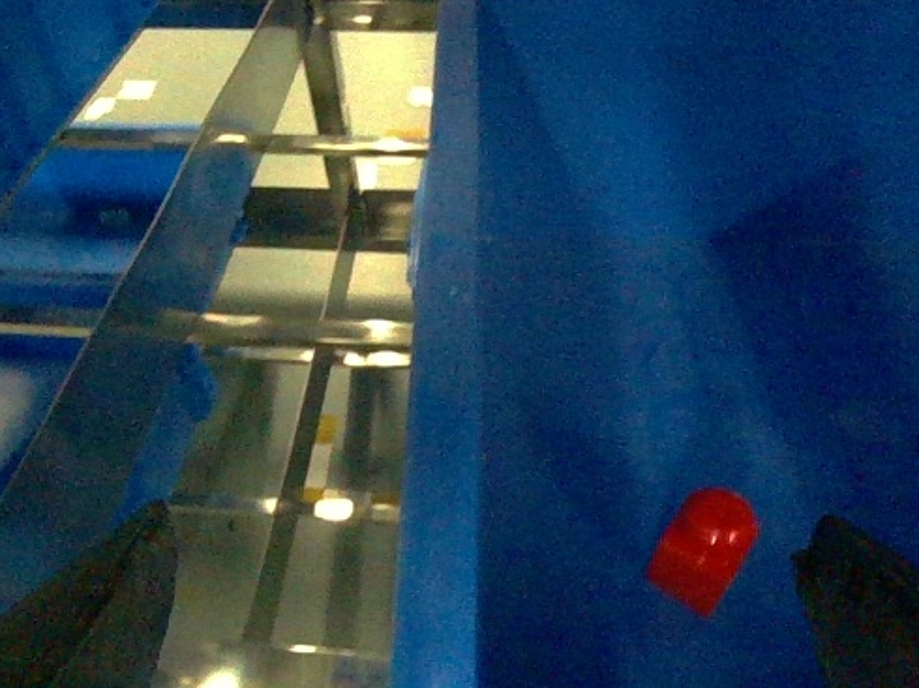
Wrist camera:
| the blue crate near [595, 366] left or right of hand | Right |
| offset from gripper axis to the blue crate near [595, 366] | Right 8 centimetres / down 14 centimetres |
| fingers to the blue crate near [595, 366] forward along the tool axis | 28 centimetres |
